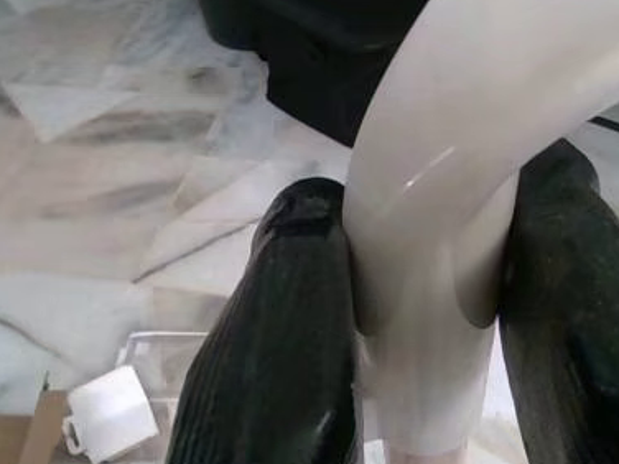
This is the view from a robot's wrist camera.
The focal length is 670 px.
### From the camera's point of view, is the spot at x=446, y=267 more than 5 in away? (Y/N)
N

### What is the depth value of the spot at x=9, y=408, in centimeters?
Around 88.4 cm.

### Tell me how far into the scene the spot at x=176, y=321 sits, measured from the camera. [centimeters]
Estimated at 94.9 cm.

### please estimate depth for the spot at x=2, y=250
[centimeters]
106.9 cm, roughly.

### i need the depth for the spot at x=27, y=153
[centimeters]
Roughly 122.8 cm from the viewpoint.

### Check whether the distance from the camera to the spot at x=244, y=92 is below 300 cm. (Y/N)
Y

